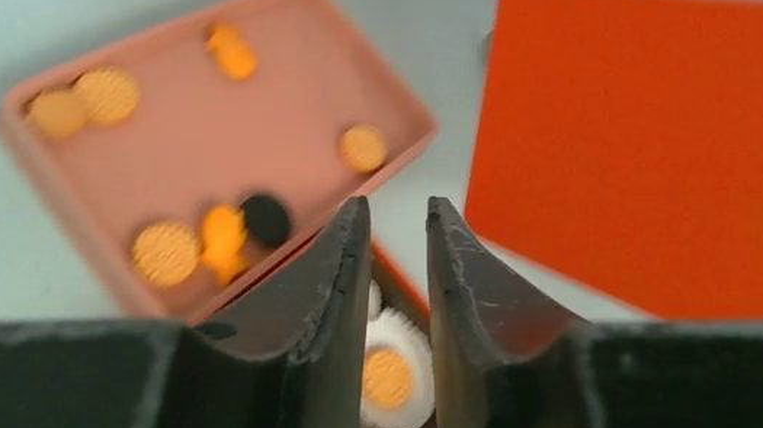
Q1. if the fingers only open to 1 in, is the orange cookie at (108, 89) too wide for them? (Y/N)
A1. Y.

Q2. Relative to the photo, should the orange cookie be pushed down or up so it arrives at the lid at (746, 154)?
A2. down

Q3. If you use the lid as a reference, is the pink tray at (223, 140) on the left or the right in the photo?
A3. left

